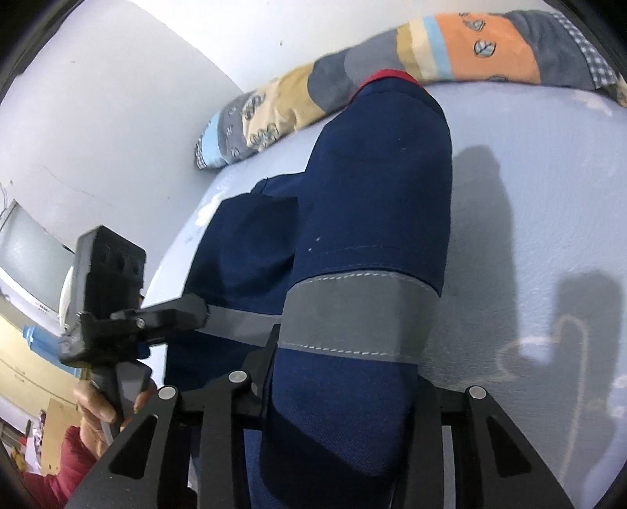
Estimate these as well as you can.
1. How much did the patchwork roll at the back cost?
The photo can't tell us that.
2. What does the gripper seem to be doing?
Handling or folding a piece of clothing.
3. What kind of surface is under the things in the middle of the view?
A pale, fabric-covered surface, like a bed.
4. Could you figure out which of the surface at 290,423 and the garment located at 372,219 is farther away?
the garment located at 372,219
